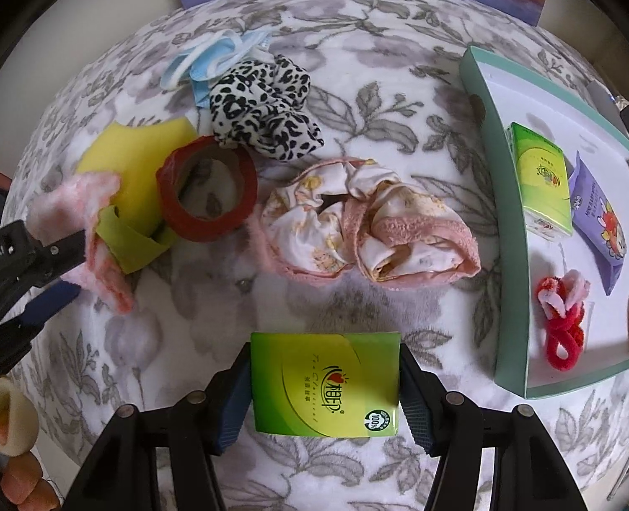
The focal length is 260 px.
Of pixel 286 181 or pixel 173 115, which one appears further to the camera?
pixel 173 115

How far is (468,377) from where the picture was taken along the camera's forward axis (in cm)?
10.9

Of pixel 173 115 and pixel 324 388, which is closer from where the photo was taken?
pixel 324 388

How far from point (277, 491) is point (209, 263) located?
0.145m

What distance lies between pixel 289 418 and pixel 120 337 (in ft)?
0.444

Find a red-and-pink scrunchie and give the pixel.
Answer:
(562, 314)

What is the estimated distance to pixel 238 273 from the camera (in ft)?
0.438

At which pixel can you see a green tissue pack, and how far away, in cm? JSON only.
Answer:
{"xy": [324, 386], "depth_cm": 9.0}

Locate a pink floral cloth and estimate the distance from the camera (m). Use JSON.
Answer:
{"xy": [360, 231], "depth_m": 0.104}

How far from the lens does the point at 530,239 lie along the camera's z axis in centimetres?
11.6

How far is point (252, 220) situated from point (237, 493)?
16.8 centimetres

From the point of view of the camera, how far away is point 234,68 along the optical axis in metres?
0.119

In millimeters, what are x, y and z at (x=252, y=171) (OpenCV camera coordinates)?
(-33, -46, 132)

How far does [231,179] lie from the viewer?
0.476ft

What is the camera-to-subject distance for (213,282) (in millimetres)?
134

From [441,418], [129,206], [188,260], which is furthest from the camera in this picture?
[188,260]

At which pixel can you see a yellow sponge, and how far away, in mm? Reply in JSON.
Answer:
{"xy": [129, 163], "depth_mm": 116}

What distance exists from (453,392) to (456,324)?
0.181ft

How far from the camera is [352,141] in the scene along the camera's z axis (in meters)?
0.142

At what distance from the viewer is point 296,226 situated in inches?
4.31

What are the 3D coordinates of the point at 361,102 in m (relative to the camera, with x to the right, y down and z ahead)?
(0.029, -0.102, 0.147)

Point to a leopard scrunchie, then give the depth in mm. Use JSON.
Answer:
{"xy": [263, 105], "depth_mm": 105}

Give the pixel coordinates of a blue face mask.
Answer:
[209,54]
